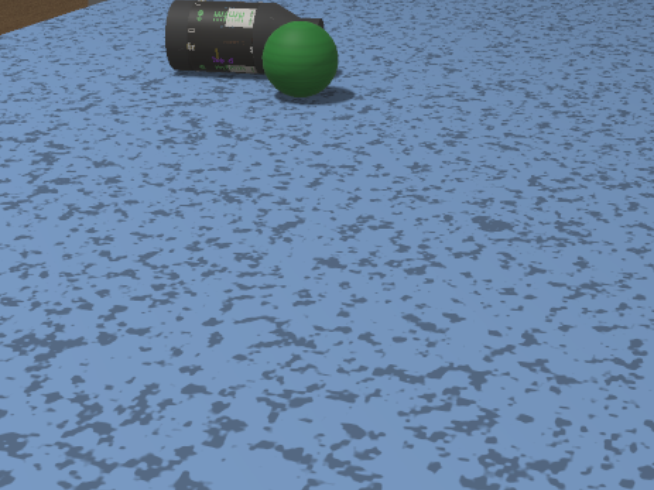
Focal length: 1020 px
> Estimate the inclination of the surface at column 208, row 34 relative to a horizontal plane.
Approx. 75°
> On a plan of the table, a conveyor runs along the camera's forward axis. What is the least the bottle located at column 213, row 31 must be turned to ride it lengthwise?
Approx. 80°
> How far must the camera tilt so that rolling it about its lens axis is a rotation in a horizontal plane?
Approx. 67°
